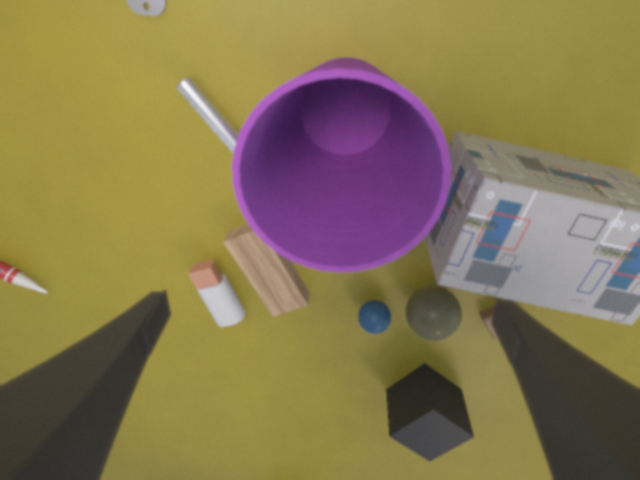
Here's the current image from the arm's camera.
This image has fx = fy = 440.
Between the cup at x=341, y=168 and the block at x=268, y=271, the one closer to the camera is the cup.
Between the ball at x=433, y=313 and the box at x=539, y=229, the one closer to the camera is the box.
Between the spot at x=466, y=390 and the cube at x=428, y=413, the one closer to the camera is the cube at x=428, y=413.
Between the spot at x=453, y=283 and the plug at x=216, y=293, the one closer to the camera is the spot at x=453, y=283.
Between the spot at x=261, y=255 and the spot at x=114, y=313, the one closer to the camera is the spot at x=261, y=255.
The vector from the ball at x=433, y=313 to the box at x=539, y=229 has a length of 104 mm.
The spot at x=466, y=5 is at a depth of 234 mm.
